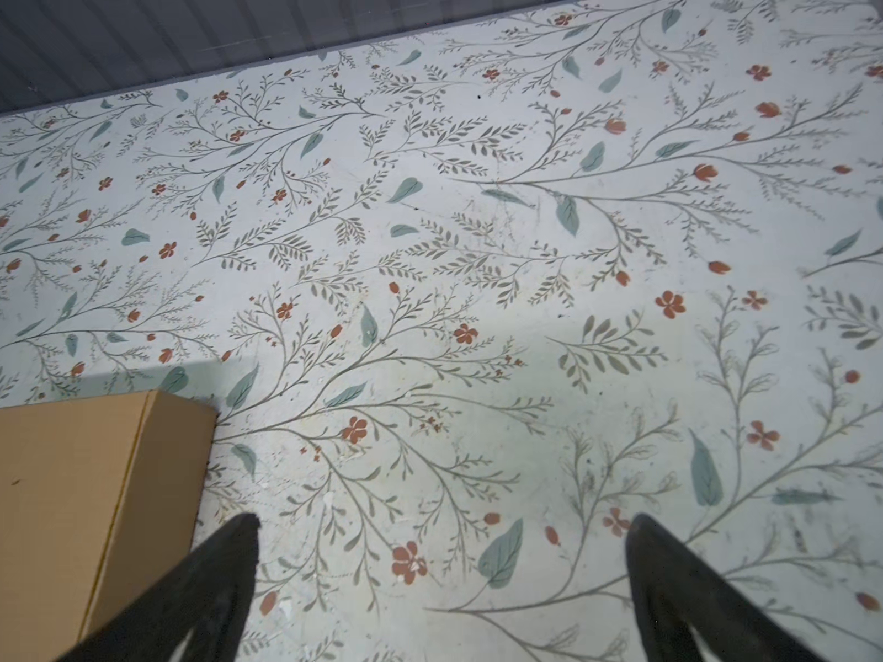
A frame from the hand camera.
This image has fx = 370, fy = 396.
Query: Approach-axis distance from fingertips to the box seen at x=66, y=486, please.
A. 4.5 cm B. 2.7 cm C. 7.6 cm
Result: C
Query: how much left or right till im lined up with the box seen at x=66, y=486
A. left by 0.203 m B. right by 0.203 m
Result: A
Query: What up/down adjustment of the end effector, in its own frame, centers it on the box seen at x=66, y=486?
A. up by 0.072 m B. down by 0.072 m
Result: B
